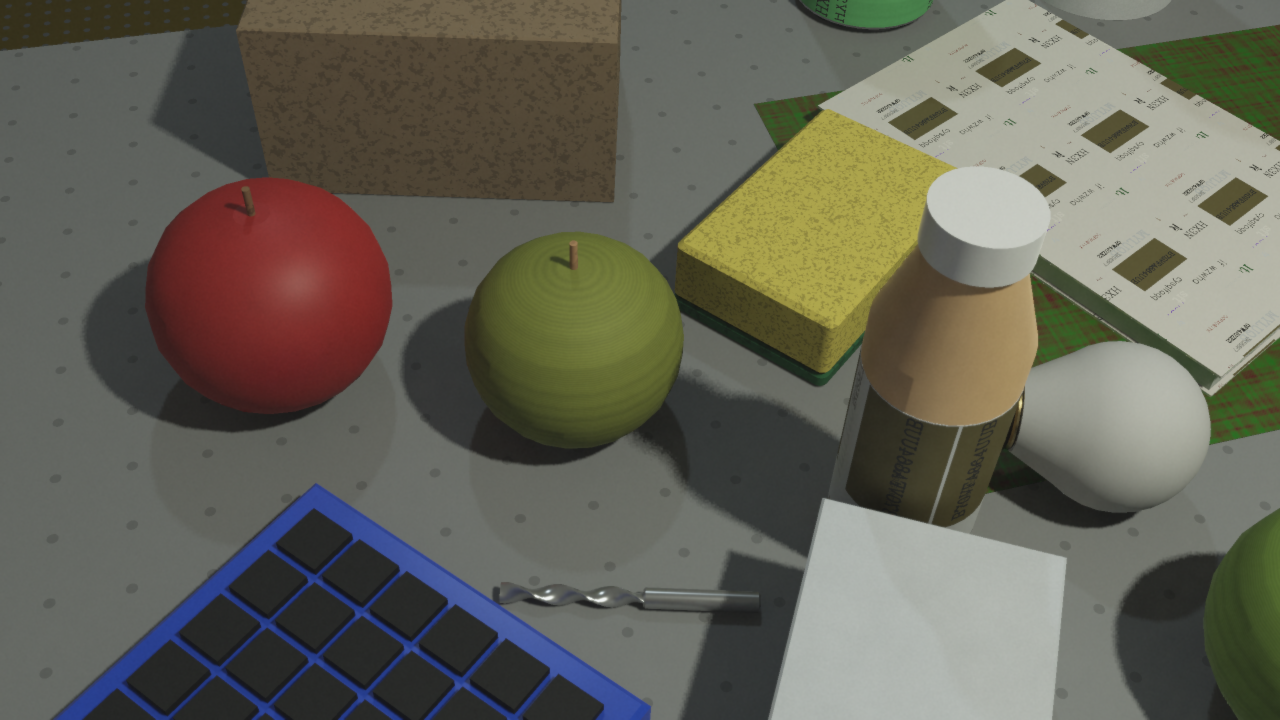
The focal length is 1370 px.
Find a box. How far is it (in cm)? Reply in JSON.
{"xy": [437, 95], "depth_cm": 50.4}
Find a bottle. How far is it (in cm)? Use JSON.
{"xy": [946, 354], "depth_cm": 34.7}
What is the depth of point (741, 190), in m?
0.500
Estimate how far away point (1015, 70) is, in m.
0.590
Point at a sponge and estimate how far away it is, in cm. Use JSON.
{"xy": [808, 244], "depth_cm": 48.2}
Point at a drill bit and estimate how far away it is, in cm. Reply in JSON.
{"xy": [645, 597], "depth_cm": 41.4}
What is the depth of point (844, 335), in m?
0.470
